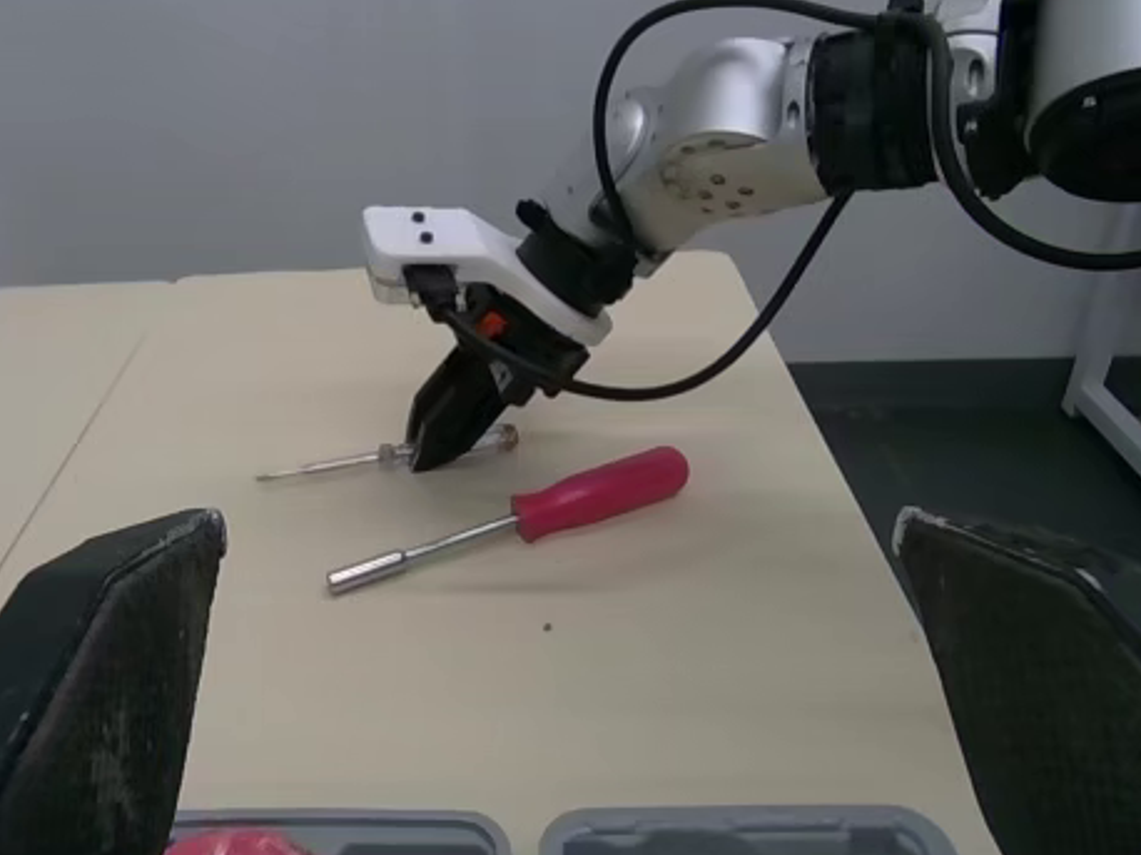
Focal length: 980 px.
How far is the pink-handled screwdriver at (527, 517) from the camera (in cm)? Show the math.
Real span ~ 16.7 cm
Endpoints: (328, 584), (685, 465)
Apparent span = sqrt((685 - 328)**2 + (584 - 465)**2) = 376 px
Distance from the camera = focal length * real span / apparent span = 980 * 16.7 / 376 = 43.5 cm
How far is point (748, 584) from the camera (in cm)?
40.3
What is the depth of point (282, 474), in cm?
48.1
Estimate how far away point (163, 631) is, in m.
0.082
